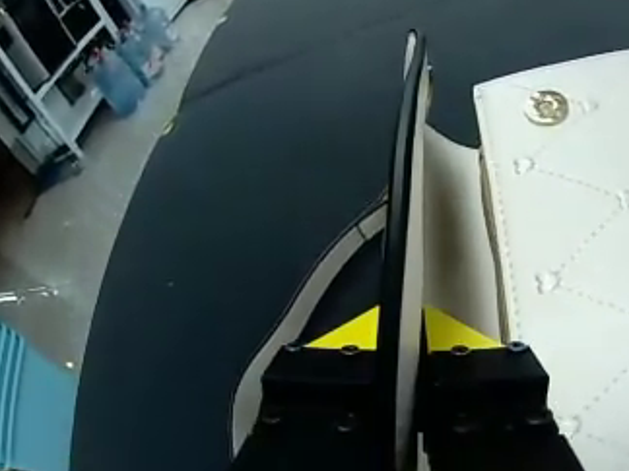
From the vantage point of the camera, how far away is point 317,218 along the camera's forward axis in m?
0.252

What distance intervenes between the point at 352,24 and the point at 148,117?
8.741 feet

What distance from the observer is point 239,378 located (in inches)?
8.50

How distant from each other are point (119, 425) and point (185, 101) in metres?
0.355

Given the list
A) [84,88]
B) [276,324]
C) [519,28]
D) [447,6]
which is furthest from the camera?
[84,88]

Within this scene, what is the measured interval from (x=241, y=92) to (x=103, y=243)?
1.933m

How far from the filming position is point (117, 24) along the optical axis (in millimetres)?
3426

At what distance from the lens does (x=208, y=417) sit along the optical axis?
0.211 m

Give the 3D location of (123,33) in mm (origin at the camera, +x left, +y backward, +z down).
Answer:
(1782, -3036, -1638)

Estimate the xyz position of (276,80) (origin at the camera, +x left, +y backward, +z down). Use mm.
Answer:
(40, -378, -147)

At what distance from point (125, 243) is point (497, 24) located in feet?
1.221

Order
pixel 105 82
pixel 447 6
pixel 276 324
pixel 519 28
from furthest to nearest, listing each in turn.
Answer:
pixel 105 82, pixel 447 6, pixel 519 28, pixel 276 324

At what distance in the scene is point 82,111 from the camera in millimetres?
3129

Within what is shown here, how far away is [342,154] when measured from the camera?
0.275m

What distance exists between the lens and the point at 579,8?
0.246 metres

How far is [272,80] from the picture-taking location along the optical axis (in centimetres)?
38.1

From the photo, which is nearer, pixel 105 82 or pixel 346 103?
pixel 346 103

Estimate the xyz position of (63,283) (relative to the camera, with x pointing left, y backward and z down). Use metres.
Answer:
(1.435, -2.008, 0.331)

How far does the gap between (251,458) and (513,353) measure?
60 millimetres

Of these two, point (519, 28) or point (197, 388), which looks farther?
point (519, 28)

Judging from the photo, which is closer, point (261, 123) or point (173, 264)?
point (173, 264)

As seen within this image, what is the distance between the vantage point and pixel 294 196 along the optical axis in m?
0.273

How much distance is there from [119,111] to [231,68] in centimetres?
293.8
